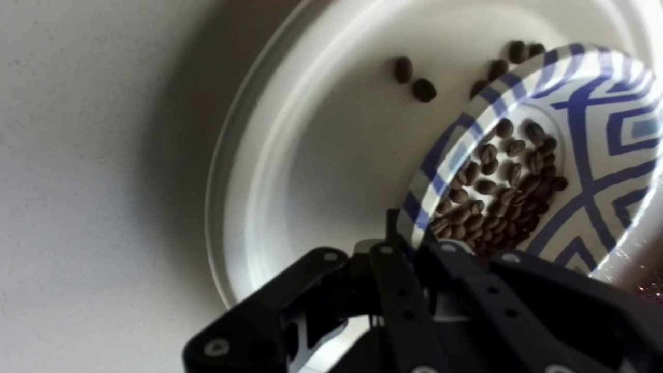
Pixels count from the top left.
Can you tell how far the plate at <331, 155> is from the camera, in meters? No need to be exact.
Approximately 0.14 meters.
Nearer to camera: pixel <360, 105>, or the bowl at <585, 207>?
Pixel <360, 105>.
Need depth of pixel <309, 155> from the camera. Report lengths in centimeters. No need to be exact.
Approximately 14 centimeters.
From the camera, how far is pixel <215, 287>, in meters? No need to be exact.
Approximately 0.17 meters.
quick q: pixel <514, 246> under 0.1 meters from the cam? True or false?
False.
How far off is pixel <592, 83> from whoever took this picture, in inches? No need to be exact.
Approximately 6 inches.
